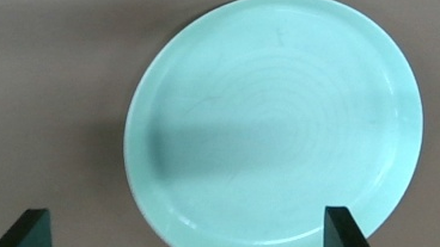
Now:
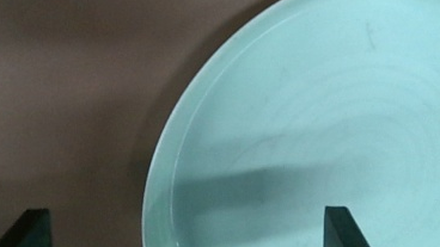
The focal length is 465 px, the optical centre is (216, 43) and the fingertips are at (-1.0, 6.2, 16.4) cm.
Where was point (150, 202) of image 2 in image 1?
[130, 135]
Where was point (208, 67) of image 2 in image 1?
[168, 49]
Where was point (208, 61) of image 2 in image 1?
[167, 45]
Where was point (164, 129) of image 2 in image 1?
[137, 88]
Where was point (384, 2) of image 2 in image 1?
[288, 15]
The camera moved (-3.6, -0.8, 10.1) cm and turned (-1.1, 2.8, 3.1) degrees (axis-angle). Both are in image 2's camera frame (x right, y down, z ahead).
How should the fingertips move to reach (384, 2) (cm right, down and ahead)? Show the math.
Same point in image 1: (288, 15)
Lens distortion: small
Corrected for the turn = (288, 15) rotated by (1.1, -2.8, -3.1) degrees = (263, 3)
Shift in x = 263 - 384 = -121 px
Pixels from centre = 263 - 216 = 47 px
Depth = (focal length * move right - pixels from centre * move ahead) / shift = (465 * (-3.6) - 47 * 10.1) / (-121) = (-1674 - 474.7) / (-121) = -2148.7 / (-121) = 17.8 cm
Right of the camera = (x - centre x) * depth / focal length = (384 - 216) * 17.8 / 465 = 6.4 cm
Down from the camera = (y - centre y) * depth / focal length = (2 - 43) * 17.8 / 465 = -1.6 cm
From the fingertips = (right, down, depth) - fingertips = (6.4, -1.6, 17.8) - (-1.0, 6.2, 16.4) = (7.4, -7.8, 1.4) cm
Would the fingertips close on that exact spot? no
